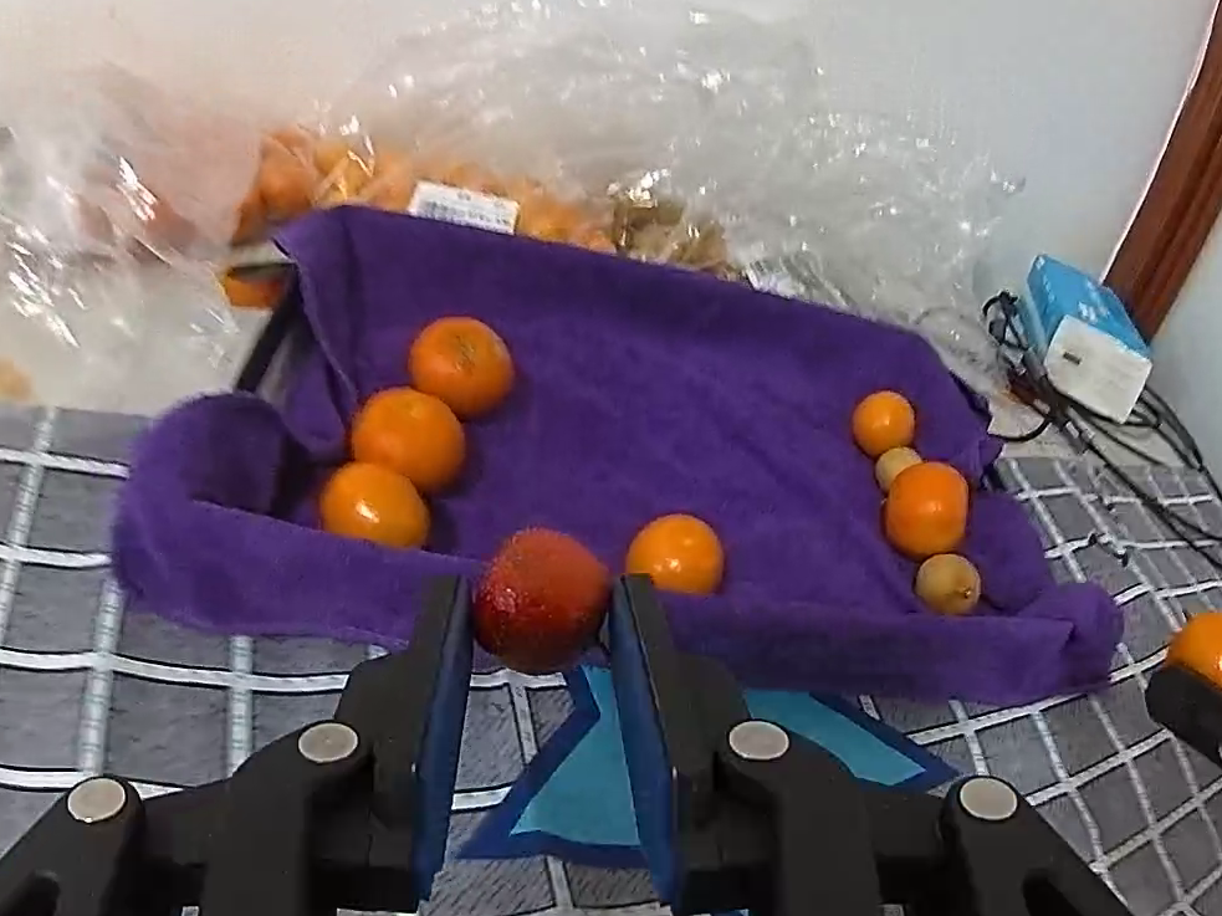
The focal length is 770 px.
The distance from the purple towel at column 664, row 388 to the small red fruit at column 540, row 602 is 24.6 centimeters.
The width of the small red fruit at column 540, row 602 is 1.9 centimeters.
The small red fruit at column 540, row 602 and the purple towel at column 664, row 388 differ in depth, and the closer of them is the small red fruit.
